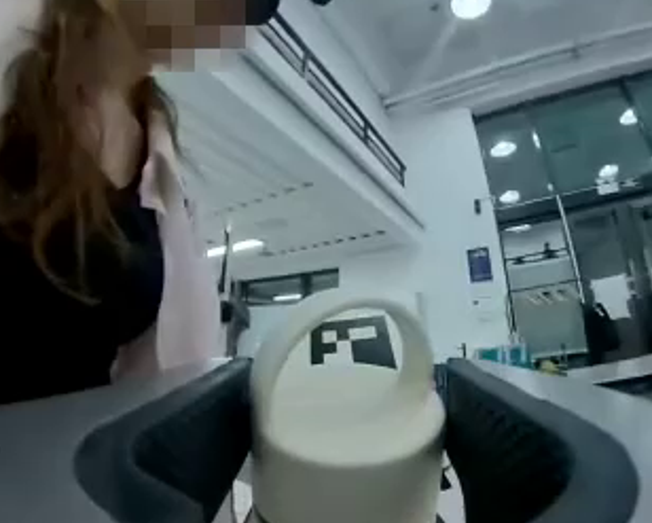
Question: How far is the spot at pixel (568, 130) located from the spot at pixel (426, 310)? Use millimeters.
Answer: 3491 millimeters

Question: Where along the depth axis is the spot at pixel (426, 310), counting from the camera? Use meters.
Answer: 4.304 meters

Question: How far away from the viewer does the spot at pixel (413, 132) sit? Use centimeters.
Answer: 496.5 centimeters

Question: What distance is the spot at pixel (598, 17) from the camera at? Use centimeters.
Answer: 290.1 centimeters

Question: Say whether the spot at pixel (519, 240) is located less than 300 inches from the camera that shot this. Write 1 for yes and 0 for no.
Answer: 1

